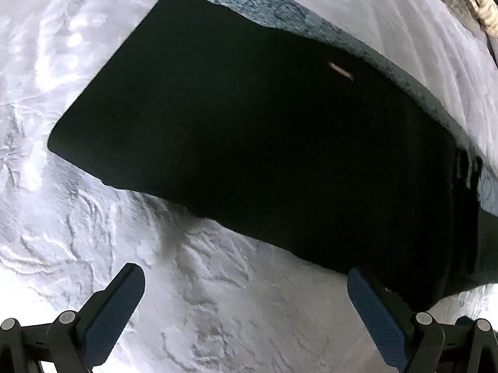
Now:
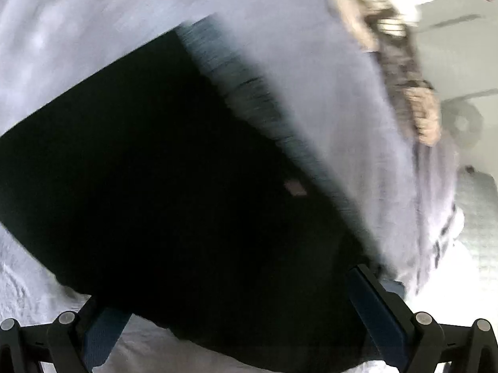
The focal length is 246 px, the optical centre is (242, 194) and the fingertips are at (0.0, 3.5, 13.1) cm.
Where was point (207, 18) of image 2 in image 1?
out of view
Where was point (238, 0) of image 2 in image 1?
out of view
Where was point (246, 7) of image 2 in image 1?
out of view
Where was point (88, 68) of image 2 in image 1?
[119, 39]
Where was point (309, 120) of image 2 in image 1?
[346, 18]
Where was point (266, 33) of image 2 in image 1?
out of view
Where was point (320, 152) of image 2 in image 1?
[364, 39]
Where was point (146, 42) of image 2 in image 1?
[156, 2]
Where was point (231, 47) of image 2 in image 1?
out of view
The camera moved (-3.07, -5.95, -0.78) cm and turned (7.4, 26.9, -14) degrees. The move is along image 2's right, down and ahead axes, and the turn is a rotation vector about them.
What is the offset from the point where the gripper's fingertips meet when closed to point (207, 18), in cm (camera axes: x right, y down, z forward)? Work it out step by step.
In image 1: out of view, so can't triangulate
Estimated depth: about 18.3 cm
Right of the camera: about -3.2 cm
Down from the camera: about -16.3 cm
From the fingertips = (right, down, depth) - fingertips = (-3.2, -16.3, 18.3) - (0.0, 3.5, 13.1) = (-3.2, -19.8, 5.2) cm
Between the fingers? no
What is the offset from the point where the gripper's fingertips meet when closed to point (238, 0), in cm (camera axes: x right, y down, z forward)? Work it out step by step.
In image 1: out of view, so can't triangulate
Estimated depth: about 20.7 cm
Right of the camera: about -0.5 cm
Down from the camera: about -21.3 cm
From the fingertips = (right, down, depth) - fingertips = (-0.5, -21.3, 20.7) - (0.0, 3.5, 13.1) = (-0.5, -24.8, 7.6) cm
Between the fingers? no
